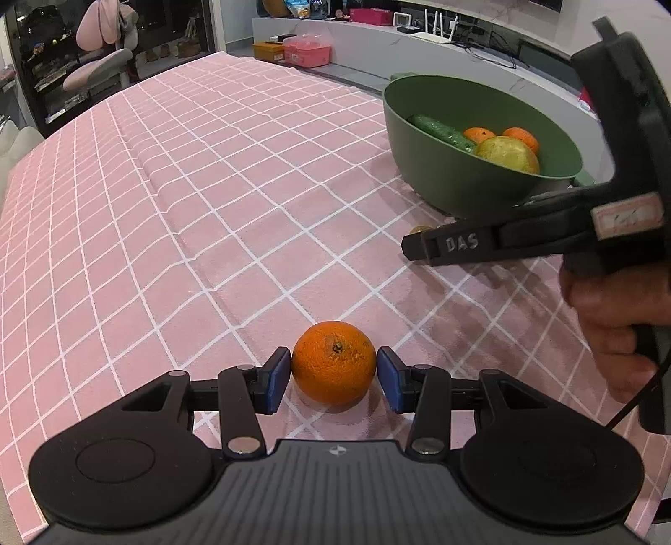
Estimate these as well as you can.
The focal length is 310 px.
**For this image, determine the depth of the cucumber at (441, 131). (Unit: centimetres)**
27.9

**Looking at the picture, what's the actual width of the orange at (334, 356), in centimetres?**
4.0

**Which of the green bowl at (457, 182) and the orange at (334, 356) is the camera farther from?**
green bowl

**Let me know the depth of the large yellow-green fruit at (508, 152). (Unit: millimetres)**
200

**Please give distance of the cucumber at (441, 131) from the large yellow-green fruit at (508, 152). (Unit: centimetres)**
9.8

